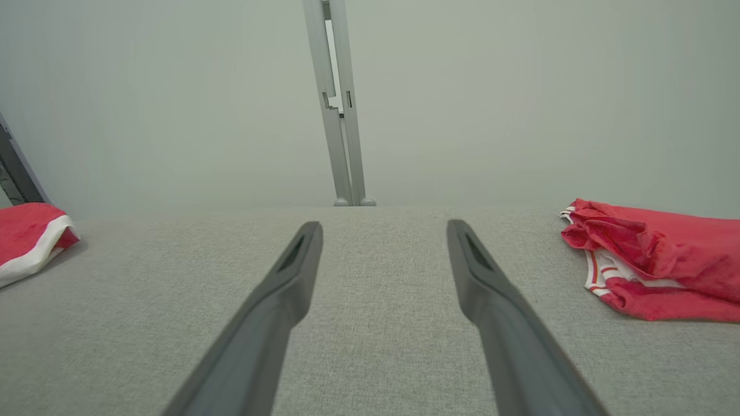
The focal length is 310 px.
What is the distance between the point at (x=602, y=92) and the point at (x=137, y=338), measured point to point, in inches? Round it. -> 32
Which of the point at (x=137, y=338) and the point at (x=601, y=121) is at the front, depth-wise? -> point at (x=137, y=338)
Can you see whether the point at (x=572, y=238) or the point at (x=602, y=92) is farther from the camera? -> point at (x=602, y=92)
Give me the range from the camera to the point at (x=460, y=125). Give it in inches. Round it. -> 27
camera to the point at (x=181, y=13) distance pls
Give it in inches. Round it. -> 26
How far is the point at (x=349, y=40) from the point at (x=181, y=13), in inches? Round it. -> 15
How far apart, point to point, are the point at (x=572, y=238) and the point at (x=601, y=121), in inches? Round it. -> 17
